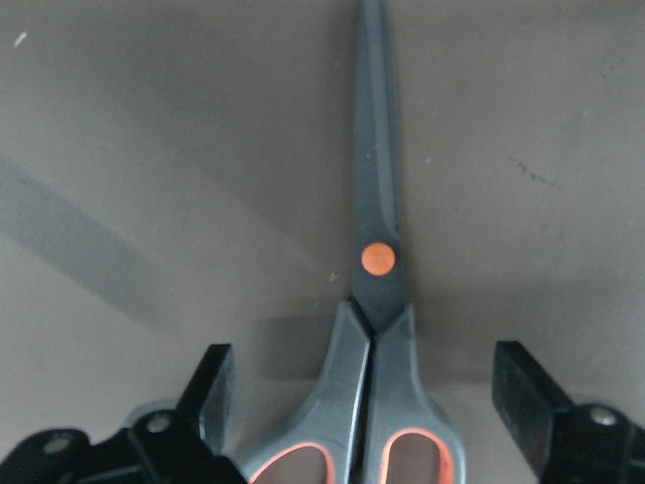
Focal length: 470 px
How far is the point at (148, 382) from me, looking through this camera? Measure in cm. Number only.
15.8

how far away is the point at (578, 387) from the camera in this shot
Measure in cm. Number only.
15.3

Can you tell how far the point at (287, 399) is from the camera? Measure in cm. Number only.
15.7

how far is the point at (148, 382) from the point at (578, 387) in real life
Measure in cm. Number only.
14.2

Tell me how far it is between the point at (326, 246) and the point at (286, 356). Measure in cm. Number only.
3.9

